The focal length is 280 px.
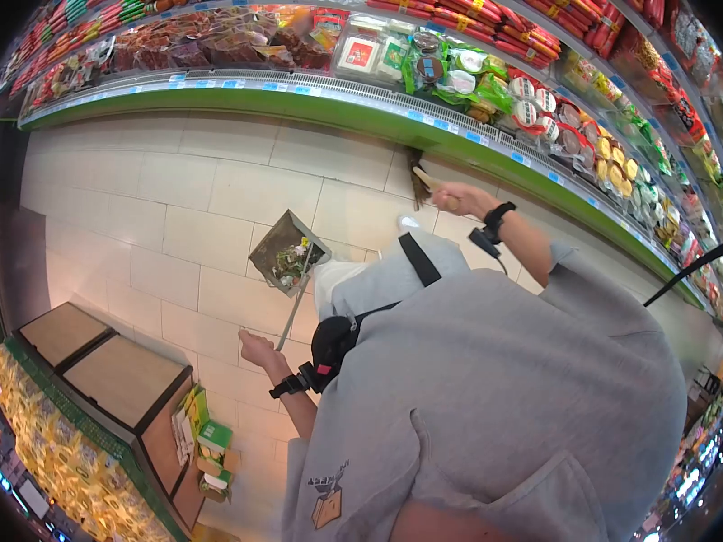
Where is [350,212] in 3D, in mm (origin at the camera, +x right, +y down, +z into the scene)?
(-53, -286, 1358)

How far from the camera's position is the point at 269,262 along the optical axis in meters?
1.13

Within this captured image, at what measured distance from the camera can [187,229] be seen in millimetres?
1403

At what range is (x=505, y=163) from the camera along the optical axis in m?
0.98

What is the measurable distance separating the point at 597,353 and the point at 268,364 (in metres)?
0.54

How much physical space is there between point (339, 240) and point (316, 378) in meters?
0.92

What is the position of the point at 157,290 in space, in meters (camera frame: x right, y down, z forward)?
(-1.332, 0.125, 1.463)

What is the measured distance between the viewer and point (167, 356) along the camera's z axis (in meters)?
1.57

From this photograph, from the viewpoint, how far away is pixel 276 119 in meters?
1.24

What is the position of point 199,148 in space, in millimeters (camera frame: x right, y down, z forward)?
(-944, -711, 1306)

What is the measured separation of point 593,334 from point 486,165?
1092 millimetres

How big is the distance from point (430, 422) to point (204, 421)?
82.35 inches

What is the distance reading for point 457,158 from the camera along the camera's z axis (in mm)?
1120

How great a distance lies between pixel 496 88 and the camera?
2.391 feet

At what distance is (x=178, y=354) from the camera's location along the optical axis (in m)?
1.59

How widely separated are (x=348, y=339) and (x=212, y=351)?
152.2 centimetres

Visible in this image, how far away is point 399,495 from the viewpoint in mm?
145
